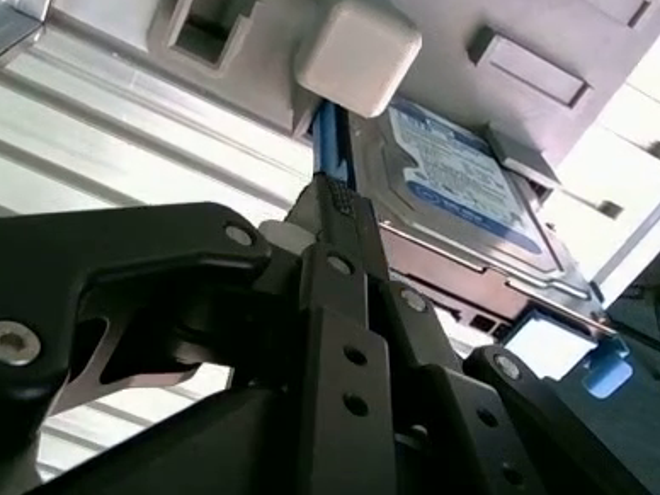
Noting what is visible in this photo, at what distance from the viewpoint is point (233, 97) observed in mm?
342

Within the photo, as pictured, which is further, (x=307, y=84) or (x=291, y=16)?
(x=291, y=16)

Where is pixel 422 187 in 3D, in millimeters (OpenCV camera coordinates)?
(33, -21, 246)

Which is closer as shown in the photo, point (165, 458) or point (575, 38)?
point (165, 458)

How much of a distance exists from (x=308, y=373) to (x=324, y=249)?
0.04 meters

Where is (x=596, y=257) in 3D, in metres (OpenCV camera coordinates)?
(0.154, 0.006, 0.402)

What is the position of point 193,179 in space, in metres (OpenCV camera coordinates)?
(-0.075, -0.037, 0.367)

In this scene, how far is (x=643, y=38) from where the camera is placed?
32.8 centimetres

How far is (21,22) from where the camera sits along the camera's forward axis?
0.30 meters

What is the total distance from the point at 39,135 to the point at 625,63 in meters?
0.30

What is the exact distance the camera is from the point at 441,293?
222 mm

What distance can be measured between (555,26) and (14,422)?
310 millimetres

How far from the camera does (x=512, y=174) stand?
1.051ft

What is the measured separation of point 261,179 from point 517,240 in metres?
0.16

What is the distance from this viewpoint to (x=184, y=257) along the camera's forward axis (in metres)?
0.10

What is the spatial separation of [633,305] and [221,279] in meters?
1.33

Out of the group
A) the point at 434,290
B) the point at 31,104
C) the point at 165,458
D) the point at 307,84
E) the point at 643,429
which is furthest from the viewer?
the point at 643,429

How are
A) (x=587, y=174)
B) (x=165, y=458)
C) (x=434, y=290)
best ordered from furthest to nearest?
(x=587, y=174) → (x=434, y=290) → (x=165, y=458)

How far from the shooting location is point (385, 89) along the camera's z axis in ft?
0.64

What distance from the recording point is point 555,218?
38.7 centimetres

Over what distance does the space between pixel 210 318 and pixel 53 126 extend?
0.28m

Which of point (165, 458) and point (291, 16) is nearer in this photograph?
point (165, 458)

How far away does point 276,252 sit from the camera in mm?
130
